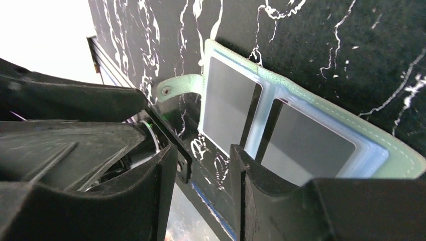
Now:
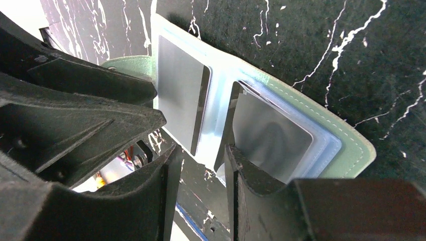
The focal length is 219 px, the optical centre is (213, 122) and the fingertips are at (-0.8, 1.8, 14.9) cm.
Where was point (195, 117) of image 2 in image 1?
[243, 129]
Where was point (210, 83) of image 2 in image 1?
[260, 100]
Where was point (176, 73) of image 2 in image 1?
[225, 91]
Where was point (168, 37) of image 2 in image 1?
[221, 59]
